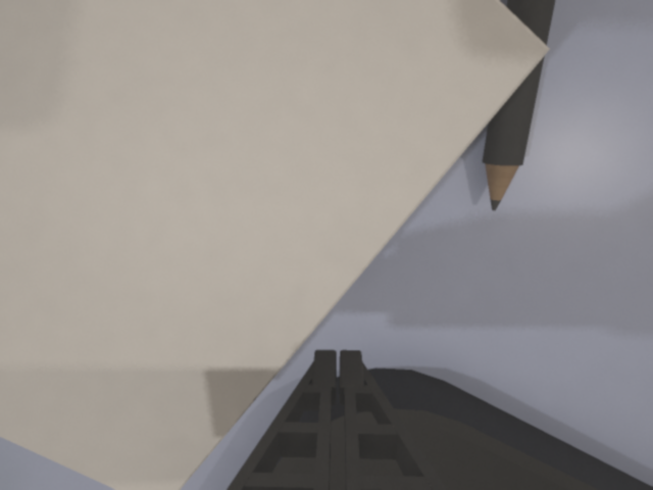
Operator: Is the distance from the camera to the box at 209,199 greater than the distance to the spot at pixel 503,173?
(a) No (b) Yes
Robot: (a)
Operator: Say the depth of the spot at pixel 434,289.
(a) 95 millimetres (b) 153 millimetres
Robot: (b)
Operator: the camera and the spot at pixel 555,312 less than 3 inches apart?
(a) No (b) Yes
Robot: (a)
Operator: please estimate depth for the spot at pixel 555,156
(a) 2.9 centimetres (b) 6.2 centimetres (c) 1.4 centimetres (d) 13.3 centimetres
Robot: (d)
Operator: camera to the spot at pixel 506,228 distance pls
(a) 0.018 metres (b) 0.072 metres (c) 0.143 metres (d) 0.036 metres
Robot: (c)
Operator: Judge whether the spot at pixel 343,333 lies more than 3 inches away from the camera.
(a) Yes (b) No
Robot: (a)
